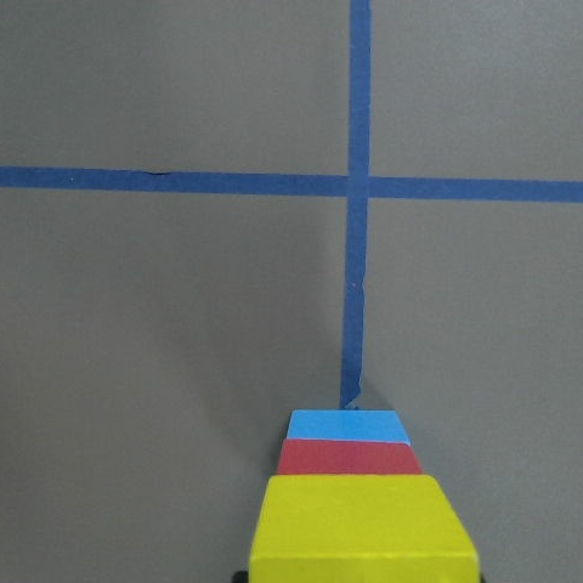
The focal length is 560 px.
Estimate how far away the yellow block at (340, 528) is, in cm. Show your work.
Real size ≈ 5.2 cm
Endpoints: (258, 528), (463, 528)
Size in pixels = 463 - 258 = 205 px
Distance = focal length × real size / size in pixels = 560 × 5.2 / 205 = 14.2 cm
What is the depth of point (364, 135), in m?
0.267
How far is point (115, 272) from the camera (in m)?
0.273
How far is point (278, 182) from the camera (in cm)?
26.9
